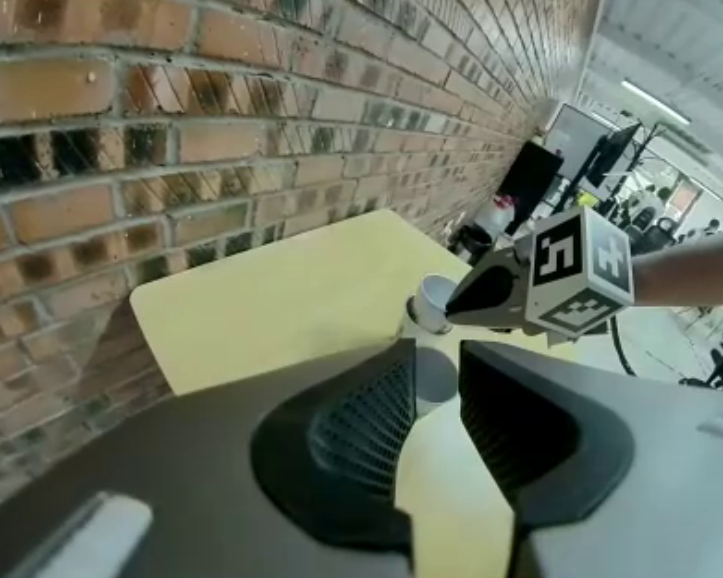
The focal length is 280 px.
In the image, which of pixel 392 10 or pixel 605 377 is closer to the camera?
pixel 605 377

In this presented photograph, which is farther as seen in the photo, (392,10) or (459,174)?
(459,174)

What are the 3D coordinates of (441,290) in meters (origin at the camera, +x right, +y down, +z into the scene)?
(0.104, 0.005, 0.366)

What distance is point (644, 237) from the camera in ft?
6.321

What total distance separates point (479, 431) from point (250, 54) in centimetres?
37.9

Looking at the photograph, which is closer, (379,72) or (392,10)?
(392,10)

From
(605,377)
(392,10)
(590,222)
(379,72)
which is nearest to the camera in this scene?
(605,377)

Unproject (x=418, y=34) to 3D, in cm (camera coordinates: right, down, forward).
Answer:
(7.9, -44.8, 35.6)

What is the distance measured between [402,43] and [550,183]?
2.363 meters

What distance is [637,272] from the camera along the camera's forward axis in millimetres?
188

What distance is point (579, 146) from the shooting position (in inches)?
89.02

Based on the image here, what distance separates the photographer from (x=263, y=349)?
0.377m

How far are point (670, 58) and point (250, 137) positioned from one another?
4.239 meters

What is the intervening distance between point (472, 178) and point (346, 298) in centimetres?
120.8

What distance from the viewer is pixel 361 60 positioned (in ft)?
1.110

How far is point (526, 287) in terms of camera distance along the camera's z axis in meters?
0.241

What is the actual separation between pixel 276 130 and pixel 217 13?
17.3cm

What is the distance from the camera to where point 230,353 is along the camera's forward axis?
0.358 m

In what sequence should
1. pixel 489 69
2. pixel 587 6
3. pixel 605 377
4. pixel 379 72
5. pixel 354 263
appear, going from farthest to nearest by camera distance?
pixel 587 6
pixel 489 69
pixel 354 263
pixel 379 72
pixel 605 377

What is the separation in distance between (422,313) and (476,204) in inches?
72.45

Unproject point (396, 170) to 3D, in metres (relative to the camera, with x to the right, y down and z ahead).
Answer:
(0.083, -0.302, 0.672)

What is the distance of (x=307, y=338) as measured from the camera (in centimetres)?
41.0

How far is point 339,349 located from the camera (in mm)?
411
